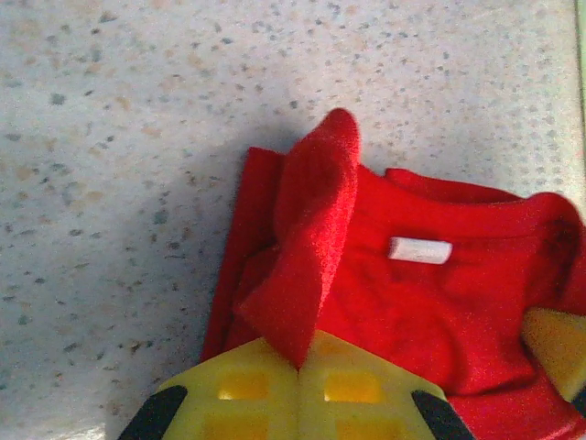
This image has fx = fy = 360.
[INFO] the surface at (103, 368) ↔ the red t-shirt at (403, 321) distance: 11.2 cm
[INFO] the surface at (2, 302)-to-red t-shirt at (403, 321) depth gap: 6.5 cm
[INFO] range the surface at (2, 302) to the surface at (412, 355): 14.2 cm
